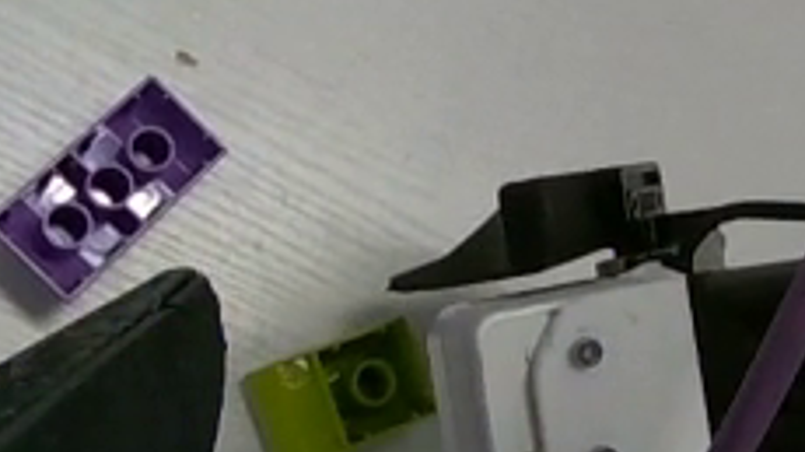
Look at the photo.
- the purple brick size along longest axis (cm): 6.2
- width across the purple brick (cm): 3.1
